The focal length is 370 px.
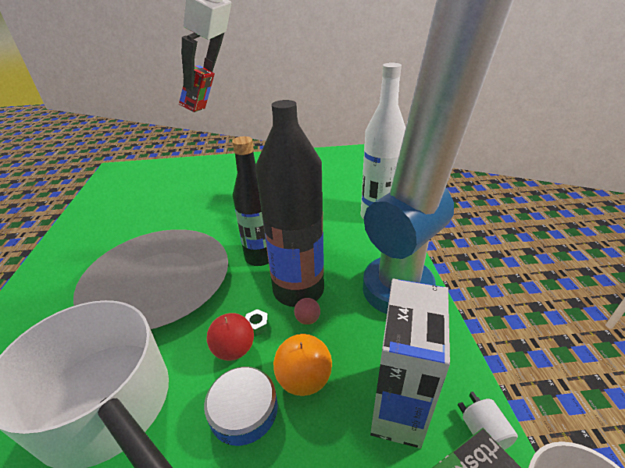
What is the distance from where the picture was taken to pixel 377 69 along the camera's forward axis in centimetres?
262.5

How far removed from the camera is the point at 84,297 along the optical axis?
599 mm

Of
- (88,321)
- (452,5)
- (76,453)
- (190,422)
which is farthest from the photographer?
(88,321)

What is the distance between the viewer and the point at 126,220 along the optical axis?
31.67 inches

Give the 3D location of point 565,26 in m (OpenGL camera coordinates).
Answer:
(1.450, 1.190, -2.100)

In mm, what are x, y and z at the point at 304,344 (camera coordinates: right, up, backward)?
(-10, -137, -452)

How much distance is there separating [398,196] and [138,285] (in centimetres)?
46.5

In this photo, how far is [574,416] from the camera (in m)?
1.310

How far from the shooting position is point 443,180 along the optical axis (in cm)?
44.4

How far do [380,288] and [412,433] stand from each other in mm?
214

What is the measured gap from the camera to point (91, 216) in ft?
2.694

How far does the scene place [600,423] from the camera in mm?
1288

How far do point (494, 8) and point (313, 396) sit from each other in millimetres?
460

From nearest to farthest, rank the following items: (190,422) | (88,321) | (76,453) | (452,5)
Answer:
(452,5), (76,453), (190,422), (88,321)

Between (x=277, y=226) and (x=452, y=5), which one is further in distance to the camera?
(x=277, y=226)

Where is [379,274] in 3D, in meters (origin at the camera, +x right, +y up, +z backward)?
(0.106, -0.064, -0.583)

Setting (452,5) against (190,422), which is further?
(190,422)

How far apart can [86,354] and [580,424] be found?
5.123 feet

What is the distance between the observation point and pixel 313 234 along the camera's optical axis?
1.690 feet

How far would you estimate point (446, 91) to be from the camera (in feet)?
1.206

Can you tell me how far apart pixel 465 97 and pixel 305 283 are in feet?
1.086

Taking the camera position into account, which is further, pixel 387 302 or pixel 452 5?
pixel 387 302

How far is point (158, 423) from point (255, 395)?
5.03 inches
